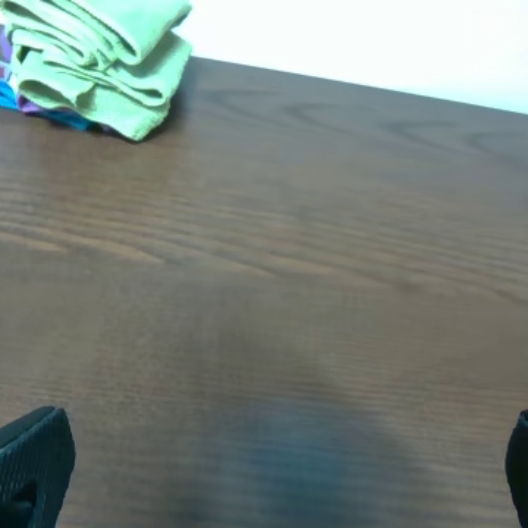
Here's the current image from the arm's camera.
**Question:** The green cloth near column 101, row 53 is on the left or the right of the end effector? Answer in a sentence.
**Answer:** The green cloth near column 101, row 53 lies to the gripper's left.

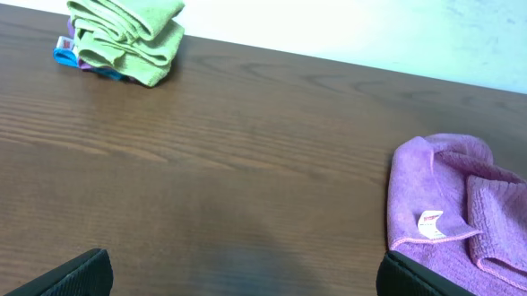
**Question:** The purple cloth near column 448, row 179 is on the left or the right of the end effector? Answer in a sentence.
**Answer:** The purple cloth near column 448, row 179 lies to the gripper's right.

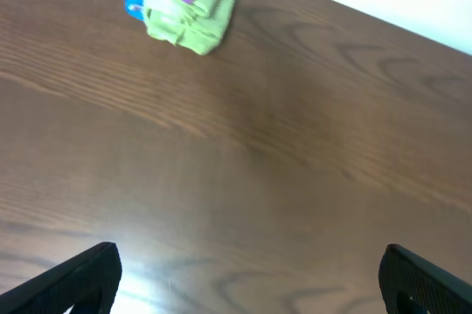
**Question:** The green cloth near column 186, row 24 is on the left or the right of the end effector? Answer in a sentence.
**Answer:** The green cloth near column 186, row 24 lies to the gripper's left.

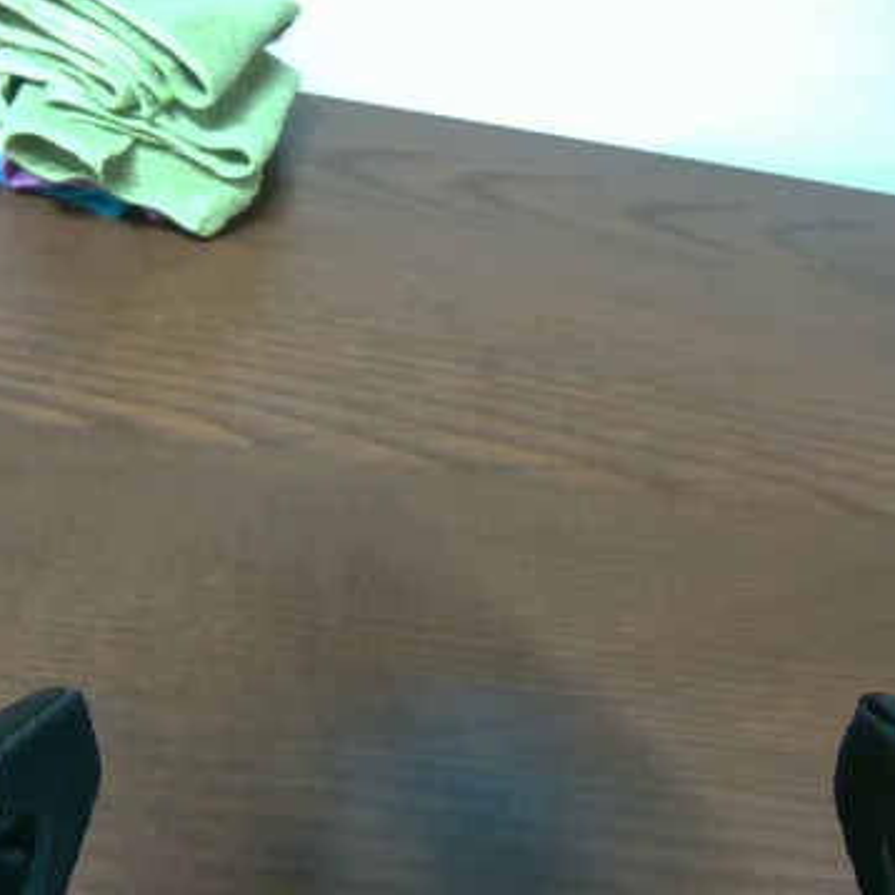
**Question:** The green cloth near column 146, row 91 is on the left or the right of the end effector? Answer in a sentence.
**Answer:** The green cloth near column 146, row 91 lies to the gripper's left.

